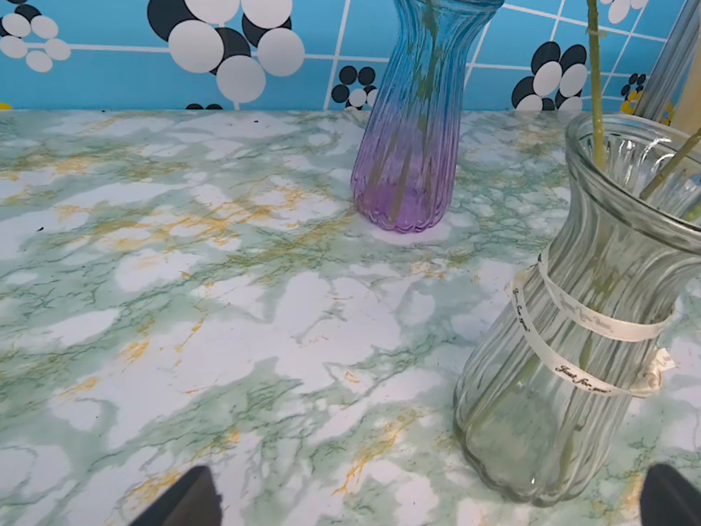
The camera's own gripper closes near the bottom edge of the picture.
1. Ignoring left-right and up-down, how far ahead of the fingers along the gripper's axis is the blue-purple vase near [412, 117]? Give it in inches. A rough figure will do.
14 inches
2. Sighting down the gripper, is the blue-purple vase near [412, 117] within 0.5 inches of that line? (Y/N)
N
